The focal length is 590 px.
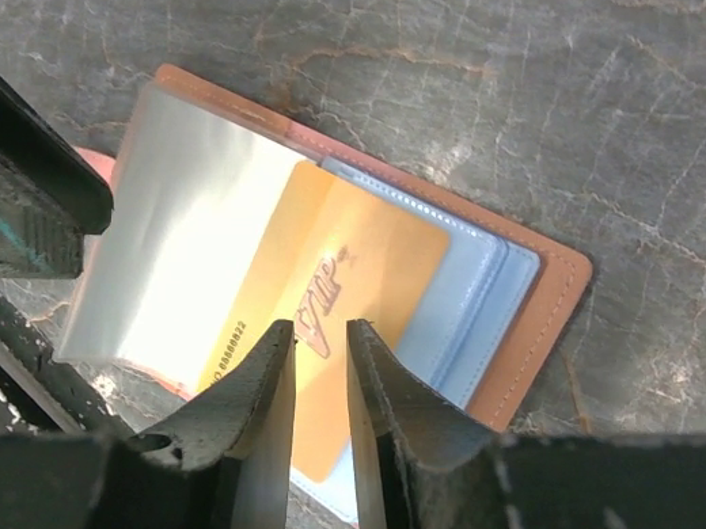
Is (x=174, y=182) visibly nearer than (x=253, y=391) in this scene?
No

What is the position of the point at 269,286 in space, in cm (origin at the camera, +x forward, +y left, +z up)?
(18.3, 2.7, -0.7)

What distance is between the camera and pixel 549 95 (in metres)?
0.164

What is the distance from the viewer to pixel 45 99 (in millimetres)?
237

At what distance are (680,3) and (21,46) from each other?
0.245 meters

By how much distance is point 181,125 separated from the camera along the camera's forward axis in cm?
20.4

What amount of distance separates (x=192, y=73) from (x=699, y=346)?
0.583ft

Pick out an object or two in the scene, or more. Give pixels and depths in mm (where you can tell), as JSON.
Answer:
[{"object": "gold card", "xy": [364, 262], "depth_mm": 171}, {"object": "lifted clear sleeve", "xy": [188, 235]}]

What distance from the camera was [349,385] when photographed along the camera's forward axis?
13.4cm

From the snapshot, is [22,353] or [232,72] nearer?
[232,72]

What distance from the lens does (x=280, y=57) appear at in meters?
0.196

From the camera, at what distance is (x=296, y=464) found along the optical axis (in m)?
0.179

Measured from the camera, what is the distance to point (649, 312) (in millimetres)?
155

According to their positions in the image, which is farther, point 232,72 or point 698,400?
point 232,72

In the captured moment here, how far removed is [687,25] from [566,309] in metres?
0.079

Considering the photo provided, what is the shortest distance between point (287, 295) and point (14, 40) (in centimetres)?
17.7

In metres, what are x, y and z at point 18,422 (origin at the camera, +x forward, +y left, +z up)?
(0.243, 0.143, -0.068)

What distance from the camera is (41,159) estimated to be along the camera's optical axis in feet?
0.441
